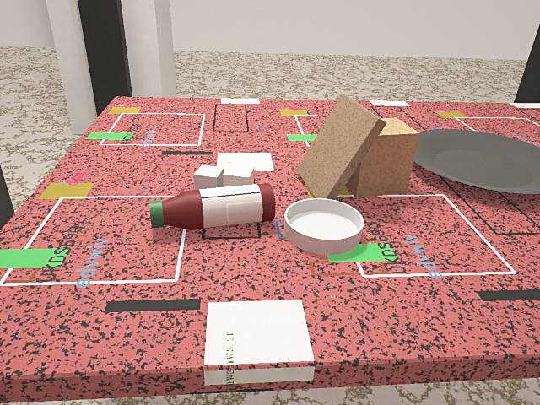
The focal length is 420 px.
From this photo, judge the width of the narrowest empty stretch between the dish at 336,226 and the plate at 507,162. ~16.3 centimeters.
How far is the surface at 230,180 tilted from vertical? ~1°.
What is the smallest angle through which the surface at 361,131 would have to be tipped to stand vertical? ~28°.
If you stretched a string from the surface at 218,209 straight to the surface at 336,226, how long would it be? ~13.7 centimeters.
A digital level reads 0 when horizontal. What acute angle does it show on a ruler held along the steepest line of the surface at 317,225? ~0°.
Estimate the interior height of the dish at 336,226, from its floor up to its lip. ~1.6 centimeters.
